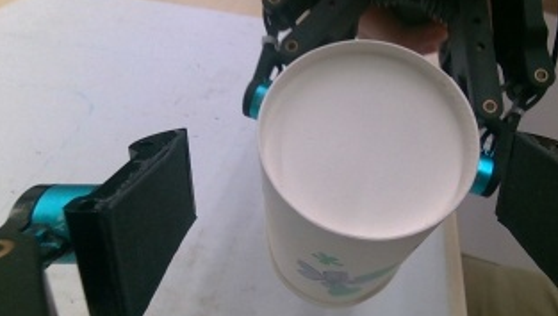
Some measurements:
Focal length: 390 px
Q1. What is the true 3D distance from the spot at <255, 91> to the spot at <72, 315>? Answer in cm. Digits only.
A1. 17.4

Q2. What is the depth value of the spot at <72, 315>? Answer in cm. Digits only.
A2. 23.0

Q3. Judging by depth only, is the spot at <373, 75> nearer to the viewer than the spot at <255, 91>? True or false?
A3. true

Q4. I'd like the distance from the camera to the spot at <57, 131>. Answer in cm. Digits only.
A4. 33.3

Q5. Please report the distance between the lens and the spot at <341, 54>. Answer in cm. Digits only.
A5. 9.8

Q6. Which sits further from the lens, the spot at <525, 204> or the spot at <437, 291>?
A6. spot at <437, 291>

